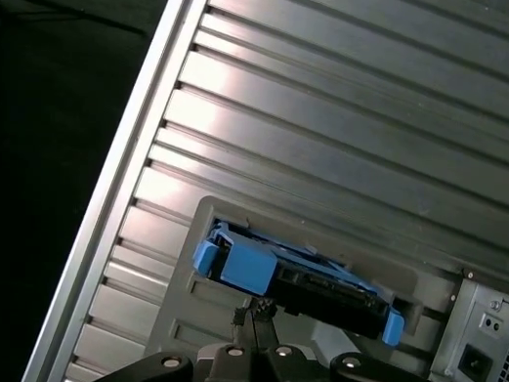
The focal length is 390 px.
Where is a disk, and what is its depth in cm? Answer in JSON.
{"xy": [307, 280], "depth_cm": 21.0}
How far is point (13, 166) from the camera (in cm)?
115.4
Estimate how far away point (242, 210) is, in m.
0.356
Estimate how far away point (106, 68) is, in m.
1.160
